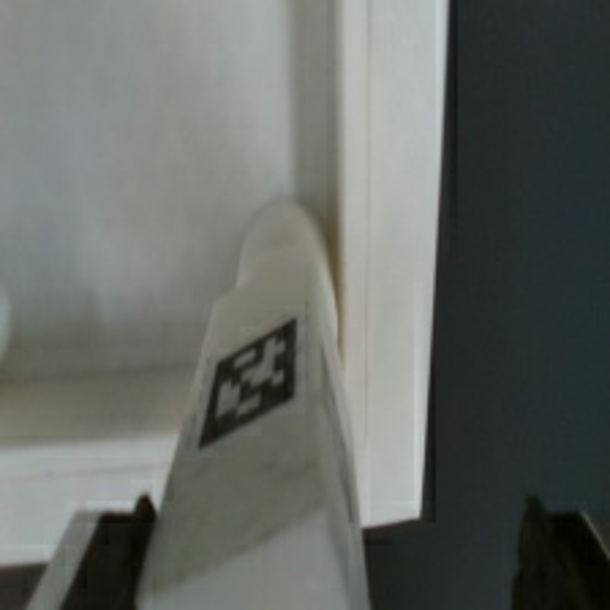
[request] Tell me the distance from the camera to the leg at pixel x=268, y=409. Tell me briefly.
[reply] 86 mm or so.
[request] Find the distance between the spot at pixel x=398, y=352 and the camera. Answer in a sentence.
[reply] That's 140 mm.
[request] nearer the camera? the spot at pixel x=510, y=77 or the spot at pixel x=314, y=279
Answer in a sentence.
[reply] The spot at pixel x=314, y=279 is nearer the lens.
